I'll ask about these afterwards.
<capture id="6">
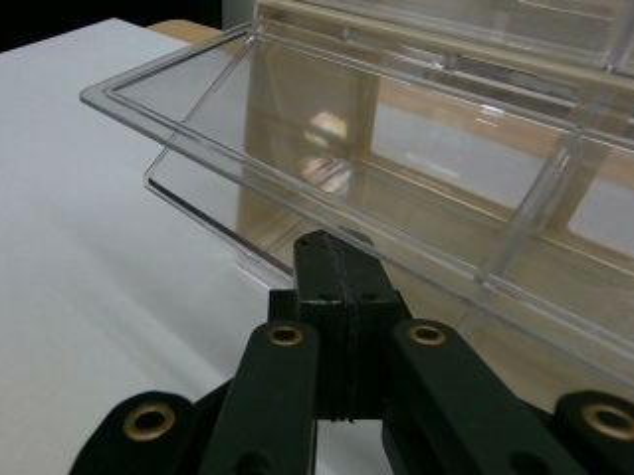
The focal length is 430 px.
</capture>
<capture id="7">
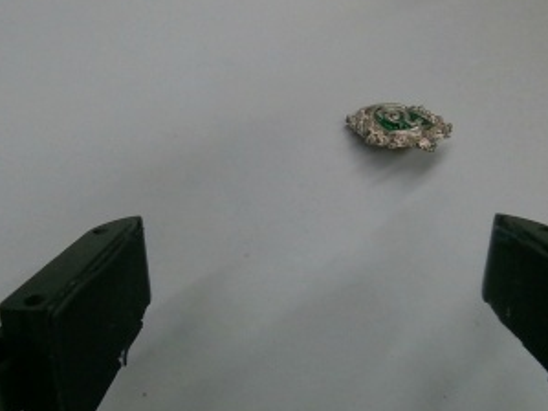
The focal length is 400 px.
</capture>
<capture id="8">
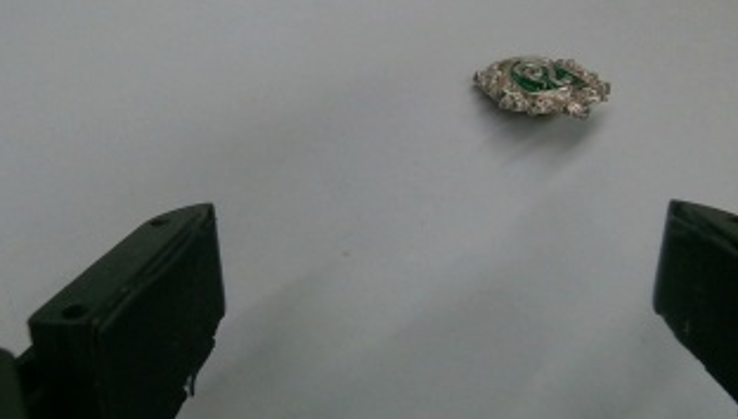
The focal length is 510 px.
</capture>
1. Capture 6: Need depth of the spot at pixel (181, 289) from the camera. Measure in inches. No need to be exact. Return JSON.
{"result_in": 9}
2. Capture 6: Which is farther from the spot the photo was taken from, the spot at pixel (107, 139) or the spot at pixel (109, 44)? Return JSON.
{"result": "spot at pixel (109, 44)"}
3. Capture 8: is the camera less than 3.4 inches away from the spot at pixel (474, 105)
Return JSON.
{"result": false}
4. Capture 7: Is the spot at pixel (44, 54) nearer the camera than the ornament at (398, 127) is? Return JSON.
{"result": false}
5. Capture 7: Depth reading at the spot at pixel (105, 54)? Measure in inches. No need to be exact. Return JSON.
{"result_in": 7}
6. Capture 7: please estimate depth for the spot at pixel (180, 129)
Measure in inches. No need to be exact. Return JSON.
{"result_in": 6}
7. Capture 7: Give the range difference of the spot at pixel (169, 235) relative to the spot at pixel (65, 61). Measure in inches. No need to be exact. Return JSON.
{"result_in": -2}
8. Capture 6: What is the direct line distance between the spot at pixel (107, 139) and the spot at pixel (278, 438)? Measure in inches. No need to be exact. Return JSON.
{"result_in": 14}
